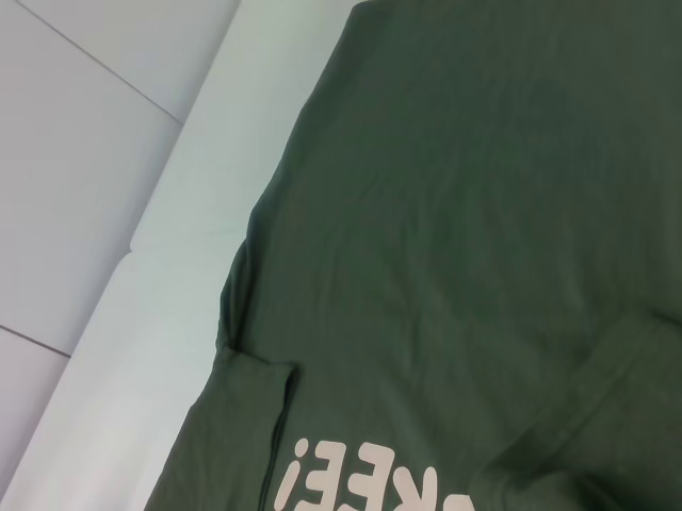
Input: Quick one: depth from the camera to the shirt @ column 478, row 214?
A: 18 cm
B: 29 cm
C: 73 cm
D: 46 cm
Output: D
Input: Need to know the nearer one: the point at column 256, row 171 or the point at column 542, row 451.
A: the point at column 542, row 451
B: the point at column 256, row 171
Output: A
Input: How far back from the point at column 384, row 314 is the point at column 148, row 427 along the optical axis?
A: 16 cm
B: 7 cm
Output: A
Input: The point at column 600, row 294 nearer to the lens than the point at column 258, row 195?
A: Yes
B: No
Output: A
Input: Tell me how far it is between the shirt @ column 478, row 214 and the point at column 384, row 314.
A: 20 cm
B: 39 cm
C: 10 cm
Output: C
